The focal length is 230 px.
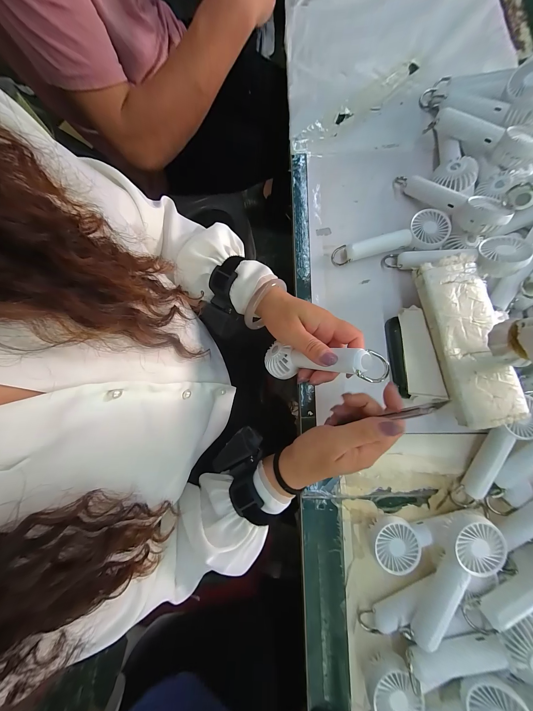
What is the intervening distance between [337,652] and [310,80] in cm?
85.0

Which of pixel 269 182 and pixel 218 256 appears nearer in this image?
pixel 218 256

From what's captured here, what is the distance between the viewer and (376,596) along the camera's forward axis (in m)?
0.29

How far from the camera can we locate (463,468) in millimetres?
311

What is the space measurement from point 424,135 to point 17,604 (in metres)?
0.69

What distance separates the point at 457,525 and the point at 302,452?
0.20 m

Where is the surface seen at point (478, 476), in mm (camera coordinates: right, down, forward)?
(269, 153, 296)

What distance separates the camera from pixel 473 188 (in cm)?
35.5

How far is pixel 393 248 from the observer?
35.2 cm

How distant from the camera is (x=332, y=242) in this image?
0.37 metres

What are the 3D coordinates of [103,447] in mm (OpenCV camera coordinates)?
(-126, 71, 181)

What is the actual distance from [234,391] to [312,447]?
153 mm

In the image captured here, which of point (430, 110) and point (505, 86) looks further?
point (430, 110)

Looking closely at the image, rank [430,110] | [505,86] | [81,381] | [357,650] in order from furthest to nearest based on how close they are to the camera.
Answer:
[430,110], [505,86], [357,650], [81,381]

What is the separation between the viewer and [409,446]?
32.0 centimetres

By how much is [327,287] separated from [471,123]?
12.16 inches

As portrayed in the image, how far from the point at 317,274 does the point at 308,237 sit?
0.06 m

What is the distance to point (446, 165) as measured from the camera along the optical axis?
34.7 centimetres

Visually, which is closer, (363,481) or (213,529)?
(213,529)

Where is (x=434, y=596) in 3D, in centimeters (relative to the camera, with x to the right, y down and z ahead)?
(18.9, 27.1, 26.2)

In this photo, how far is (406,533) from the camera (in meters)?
0.28

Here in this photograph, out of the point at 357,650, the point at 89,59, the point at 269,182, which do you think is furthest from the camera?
the point at 269,182

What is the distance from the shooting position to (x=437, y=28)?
16.38 inches
